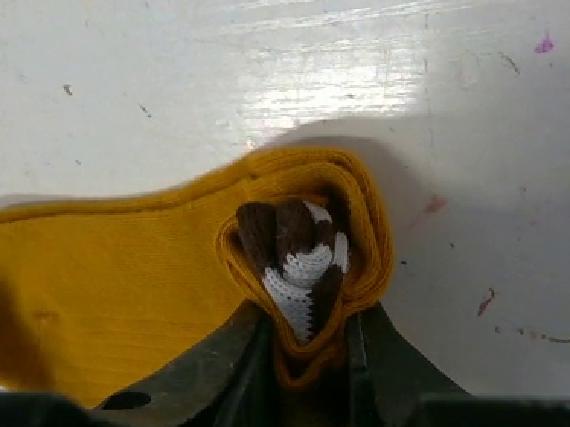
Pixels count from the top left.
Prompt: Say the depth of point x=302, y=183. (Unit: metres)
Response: Point x=302, y=183 has a depth from the camera of 0.138 m.

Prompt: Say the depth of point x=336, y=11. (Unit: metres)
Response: Point x=336, y=11 has a depth from the camera of 0.120 m.

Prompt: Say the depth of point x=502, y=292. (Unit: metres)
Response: Point x=502, y=292 has a depth from the camera of 0.134 m.

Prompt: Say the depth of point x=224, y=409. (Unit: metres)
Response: Point x=224, y=409 has a depth from the camera of 0.074 m.

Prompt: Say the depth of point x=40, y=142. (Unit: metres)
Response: Point x=40, y=142 has a depth from the camera of 0.185 m.

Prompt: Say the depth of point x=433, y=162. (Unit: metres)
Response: Point x=433, y=162 has a depth from the camera of 0.126 m.

